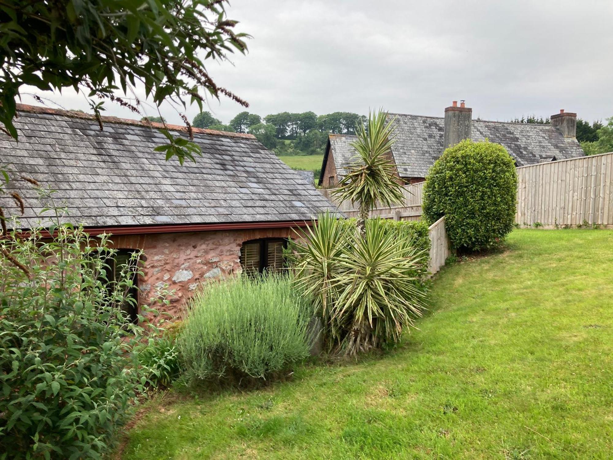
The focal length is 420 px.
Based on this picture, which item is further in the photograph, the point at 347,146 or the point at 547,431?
the point at 347,146

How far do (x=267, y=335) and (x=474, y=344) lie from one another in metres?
3.18

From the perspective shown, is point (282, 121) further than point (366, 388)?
Yes

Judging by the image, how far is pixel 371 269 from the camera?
6531 millimetres

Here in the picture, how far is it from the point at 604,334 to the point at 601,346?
45 cm

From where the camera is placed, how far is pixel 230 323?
595 cm

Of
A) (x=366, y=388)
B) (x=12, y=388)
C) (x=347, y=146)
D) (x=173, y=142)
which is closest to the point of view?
(x=173, y=142)

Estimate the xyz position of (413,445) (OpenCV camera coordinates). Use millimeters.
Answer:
(1043, 2087, 4066)

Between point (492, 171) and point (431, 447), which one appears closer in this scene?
point (431, 447)

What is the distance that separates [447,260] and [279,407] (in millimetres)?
7581

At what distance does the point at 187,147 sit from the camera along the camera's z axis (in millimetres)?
2258

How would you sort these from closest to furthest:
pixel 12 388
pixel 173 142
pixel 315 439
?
pixel 173 142
pixel 12 388
pixel 315 439

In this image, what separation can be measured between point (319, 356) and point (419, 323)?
2.25 m

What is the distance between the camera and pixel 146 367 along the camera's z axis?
14.1 feet

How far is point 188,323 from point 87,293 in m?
1.80

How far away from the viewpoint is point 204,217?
8180 millimetres

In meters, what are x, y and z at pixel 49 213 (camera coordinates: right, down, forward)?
(-4.16, -0.27, 6.78)

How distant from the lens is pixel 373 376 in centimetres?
590

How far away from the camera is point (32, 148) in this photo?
783 cm

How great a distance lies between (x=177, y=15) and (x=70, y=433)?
3296mm

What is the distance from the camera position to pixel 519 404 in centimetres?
456

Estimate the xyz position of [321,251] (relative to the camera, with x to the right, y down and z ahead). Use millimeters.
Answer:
(243, 361, 7004)

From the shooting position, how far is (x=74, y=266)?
4875mm
